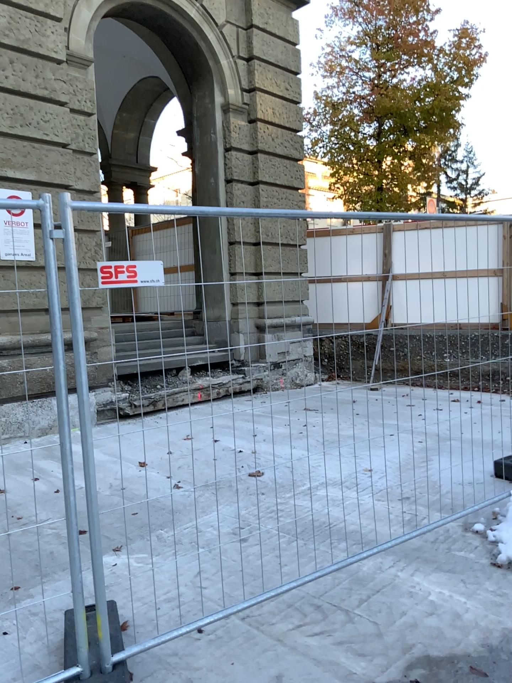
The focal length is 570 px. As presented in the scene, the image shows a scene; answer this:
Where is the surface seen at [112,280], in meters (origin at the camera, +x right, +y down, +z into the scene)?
(-0.56, -0.21, 2.21)

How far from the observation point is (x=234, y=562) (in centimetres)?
334

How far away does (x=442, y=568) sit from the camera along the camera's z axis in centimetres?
311

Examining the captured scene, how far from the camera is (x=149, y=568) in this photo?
329cm

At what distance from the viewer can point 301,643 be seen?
99.1 inches

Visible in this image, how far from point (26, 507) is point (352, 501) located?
98.2 inches

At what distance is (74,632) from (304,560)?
1.52 m

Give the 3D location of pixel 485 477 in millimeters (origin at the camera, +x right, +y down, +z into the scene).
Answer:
(1743, 1085, 4273)

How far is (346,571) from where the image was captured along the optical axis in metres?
3.14

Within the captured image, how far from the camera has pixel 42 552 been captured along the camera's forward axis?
3629 mm

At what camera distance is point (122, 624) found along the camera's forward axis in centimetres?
272

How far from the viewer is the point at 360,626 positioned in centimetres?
262

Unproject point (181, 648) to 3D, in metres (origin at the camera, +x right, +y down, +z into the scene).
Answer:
(-0.32, 1.39, 2.50)

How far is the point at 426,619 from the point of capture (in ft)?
8.71
